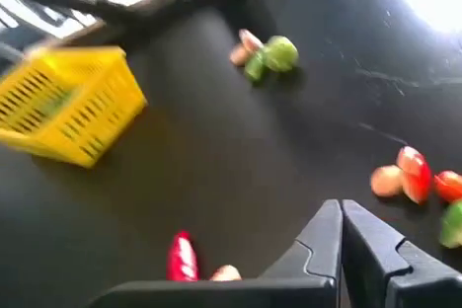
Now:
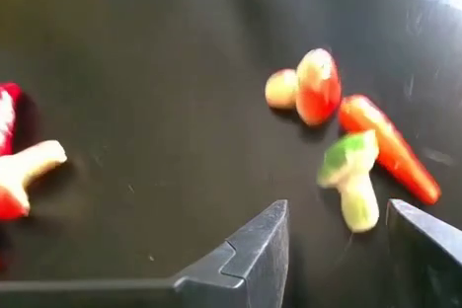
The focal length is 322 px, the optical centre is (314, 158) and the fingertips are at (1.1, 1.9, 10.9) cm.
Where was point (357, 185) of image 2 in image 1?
out of view
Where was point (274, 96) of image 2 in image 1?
[380, 188]
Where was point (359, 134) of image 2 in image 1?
out of view
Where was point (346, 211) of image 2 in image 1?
out of view
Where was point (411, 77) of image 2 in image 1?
out of view
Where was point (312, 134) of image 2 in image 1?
[418, 210]
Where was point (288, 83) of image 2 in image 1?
[390, 175]
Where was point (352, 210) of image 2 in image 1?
out of view
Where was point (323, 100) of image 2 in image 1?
[421, 181]
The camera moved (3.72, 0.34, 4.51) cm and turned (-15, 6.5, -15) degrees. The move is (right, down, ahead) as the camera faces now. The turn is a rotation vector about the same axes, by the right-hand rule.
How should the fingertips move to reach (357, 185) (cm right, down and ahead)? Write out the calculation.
Match in image 1: out of view, so can't triangulate
Depth by eye: about 11.9 cm
Right of the camera = (x - centre x) * depth / focal length = (357 - 314) * 11.9 / 322 = 1.6 cm
Down from the camera = (y - centre y) * depth / focal length = (185 - 158) * 11.9 / 322 = 1.0 cm
From the fingertips = (right, down, depth) - fingertips = (1.6, 1.0, 11.9) - (1.1, 1.9, 10.9) = (0.5, -0.9, 1.0) cm
Between the fingers? maybe
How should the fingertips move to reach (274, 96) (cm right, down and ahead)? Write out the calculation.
Match in image 1: (380, 188)
Lens distortion: small
Without the rotation = (380, 188) rotated by (15, -6.5, 15) degrees = (344, 115)
Parallax in x = 344 - 274 = 70 px
Pixels from centre = 344 - 314 = 30 px
Depth = (focal length * move right - pixels from centre * move ahead) / parallax = (322 * 3.72 - 30 * 4.51) / 70 = (1197.84 - 135.3) / 70 = 1062.54 / 70 = 15.2 cm
Right of the camera = (x - centre x) * depth / focal length = (274 - 314) * 15.2 / 322 = -1.9 cm
Down from the camera = (y - centre y) * depth / focal length = (96 - 158) * 15.2 / 322 = -2.9 cm
From the fingertips = (right, down, depth) - fingertips = (-1.9, -2.9, 15.2) - (1.1, 1.9, 10.9) = (-3.0, -4.8, 4.3) cm
Between the fingers? no
